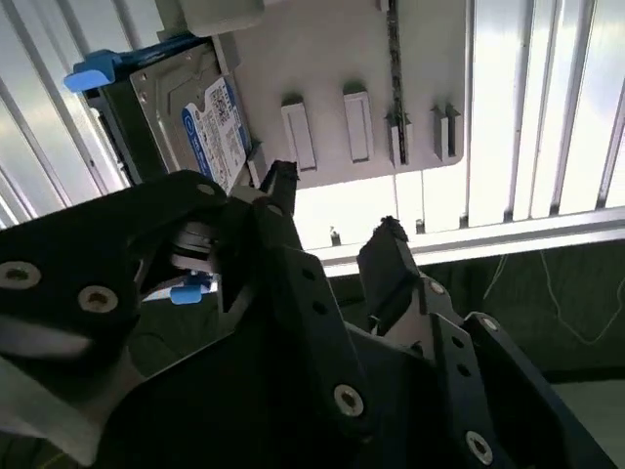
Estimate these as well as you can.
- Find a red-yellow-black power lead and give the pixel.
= not in the image
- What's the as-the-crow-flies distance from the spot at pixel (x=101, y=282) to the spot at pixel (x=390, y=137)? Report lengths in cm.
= 25.9
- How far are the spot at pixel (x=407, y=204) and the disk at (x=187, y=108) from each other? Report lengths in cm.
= 22.0
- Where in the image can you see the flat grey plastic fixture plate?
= (x=342, y=59)
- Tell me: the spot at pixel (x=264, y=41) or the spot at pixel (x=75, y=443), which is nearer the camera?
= spot at pixel (x=75, y=443)
